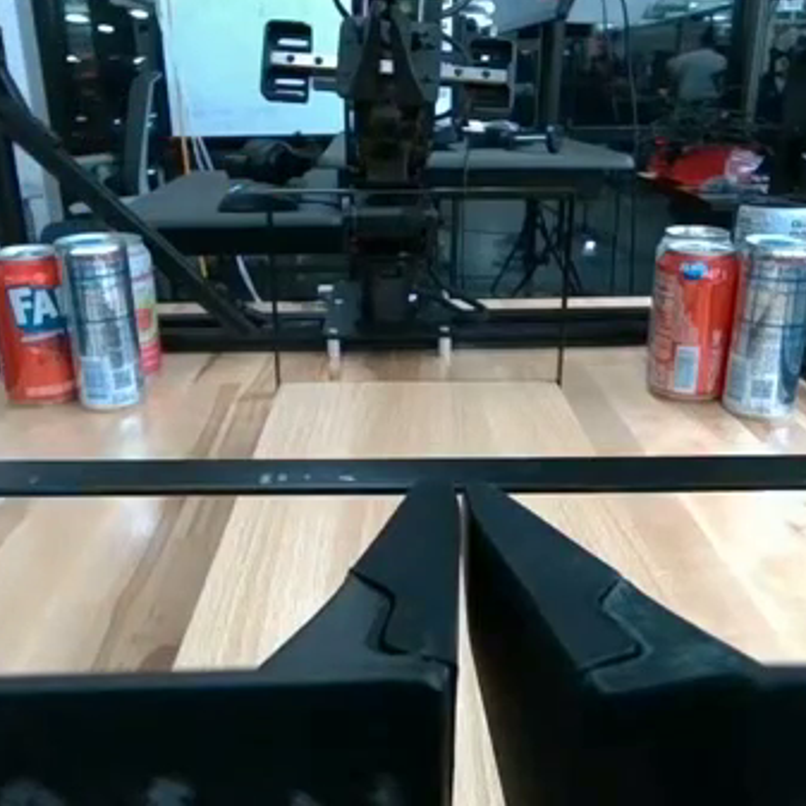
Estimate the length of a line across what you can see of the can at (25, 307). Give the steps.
Physical size ≈ 12.4 cm
Endpoints: (17, 248), (40, 401)
Apparent size = √((40 − 17)² + (401 − 248)²) = 155 px
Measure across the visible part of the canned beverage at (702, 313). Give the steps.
Physical size ≈ 5.7 cm
Endpoints: (654, 309), (730, 316)
Apparent size = √((730 − 654)² + (316 − 309)²) = 76 px
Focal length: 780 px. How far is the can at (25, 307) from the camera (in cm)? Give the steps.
Distance = focal length × physical size ÷ apparent size = 780 × 12.4 ÷ 155 = 62.4 cm
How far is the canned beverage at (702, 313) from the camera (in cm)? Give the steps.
Distance = focal length × physical size ÷ apparent size = 780 × 5.7 ÷ 76 = 58.5 cm
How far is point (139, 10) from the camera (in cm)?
331.1
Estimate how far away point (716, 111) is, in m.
3.062
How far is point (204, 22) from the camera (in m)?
3.166
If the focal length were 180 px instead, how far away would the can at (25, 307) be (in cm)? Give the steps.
Distance = focal length × physical size ÷ apparent size = 180 × 12.4 ÷ 155 = 14.4 cm
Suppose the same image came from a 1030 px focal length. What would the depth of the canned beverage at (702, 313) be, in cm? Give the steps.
Distance = focal length × physical size ÷ apparent size = 1030 × 5.7 ÷ 76 = 77.2 cm
